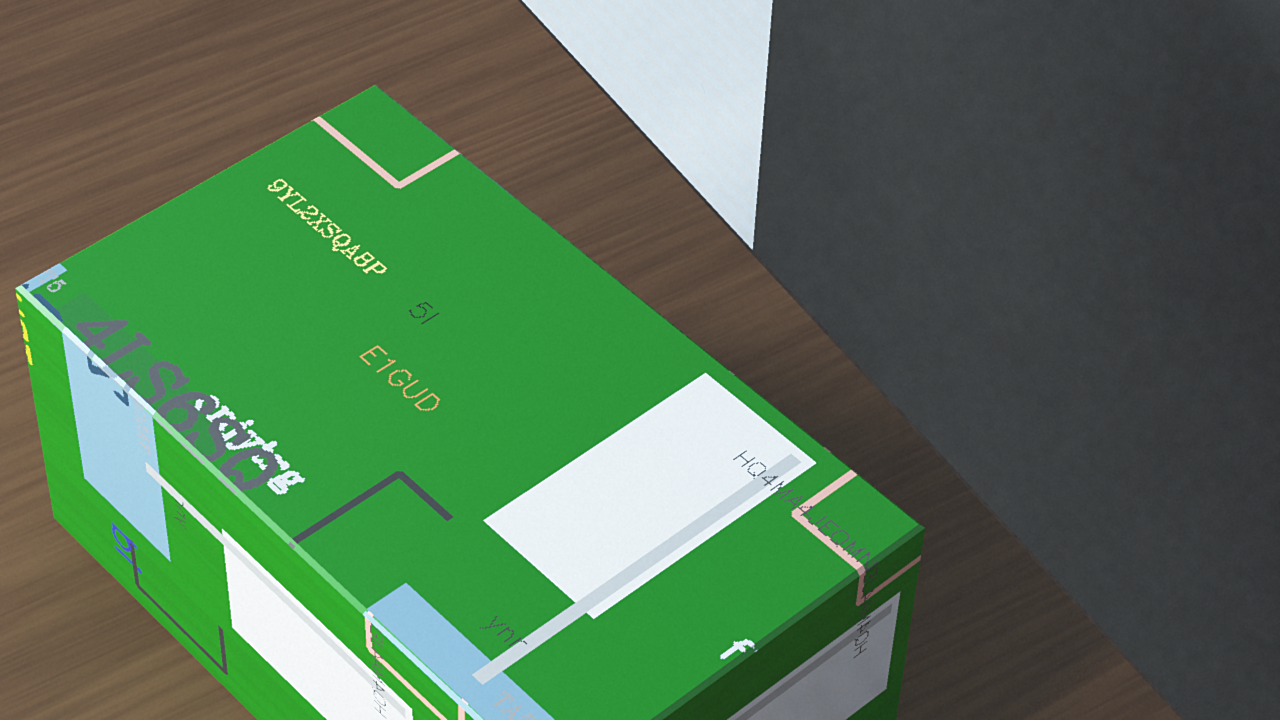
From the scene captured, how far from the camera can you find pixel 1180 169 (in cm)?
110.0

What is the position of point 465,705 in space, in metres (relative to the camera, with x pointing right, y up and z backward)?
(-0.027, -0.053, -0.476)

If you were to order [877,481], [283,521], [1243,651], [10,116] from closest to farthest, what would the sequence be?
1. [283,521]
2. [877,481]
3. [10,116]
4. [1243,651]

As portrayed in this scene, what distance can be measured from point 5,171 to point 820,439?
0.178 meters

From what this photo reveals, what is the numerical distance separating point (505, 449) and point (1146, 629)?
774 millimetres

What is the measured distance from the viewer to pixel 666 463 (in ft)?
1.673

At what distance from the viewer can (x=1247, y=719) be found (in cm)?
120.6

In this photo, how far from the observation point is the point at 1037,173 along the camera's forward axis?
1.183 meters

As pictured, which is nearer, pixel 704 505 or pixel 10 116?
pixel 704 505

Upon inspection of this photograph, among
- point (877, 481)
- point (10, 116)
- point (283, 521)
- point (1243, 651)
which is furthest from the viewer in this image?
point (1243, 651)

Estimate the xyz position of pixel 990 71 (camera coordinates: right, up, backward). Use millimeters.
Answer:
(132, 109, -1183)

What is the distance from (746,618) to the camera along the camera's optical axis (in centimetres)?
48.9

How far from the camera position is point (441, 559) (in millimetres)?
495

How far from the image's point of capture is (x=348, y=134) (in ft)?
1.839

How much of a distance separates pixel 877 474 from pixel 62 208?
17.5cm

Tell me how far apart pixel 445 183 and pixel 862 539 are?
0.348 ft

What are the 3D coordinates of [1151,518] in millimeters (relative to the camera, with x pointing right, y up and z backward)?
(198, -61, -1209)

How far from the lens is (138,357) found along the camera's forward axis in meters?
0.522

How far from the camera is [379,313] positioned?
0.531 metres

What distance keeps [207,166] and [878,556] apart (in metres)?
0.206

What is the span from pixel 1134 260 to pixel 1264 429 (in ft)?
0.263

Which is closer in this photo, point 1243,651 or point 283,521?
point 283,521
